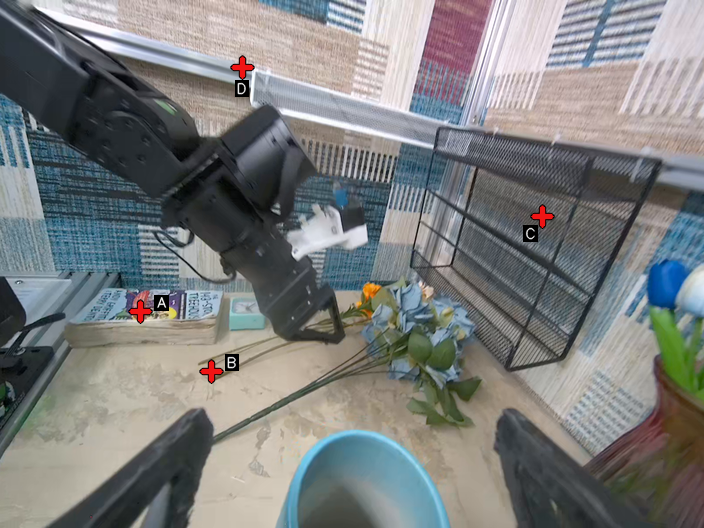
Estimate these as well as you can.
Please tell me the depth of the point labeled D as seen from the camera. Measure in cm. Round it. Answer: Roughly 51 centimetres from the viewpoint.
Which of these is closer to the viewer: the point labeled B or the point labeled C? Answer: It's the point labeled B.
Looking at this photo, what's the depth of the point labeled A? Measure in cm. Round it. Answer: 49 centimetres or so.
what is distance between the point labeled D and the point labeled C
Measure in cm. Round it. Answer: About 59 centimetres.
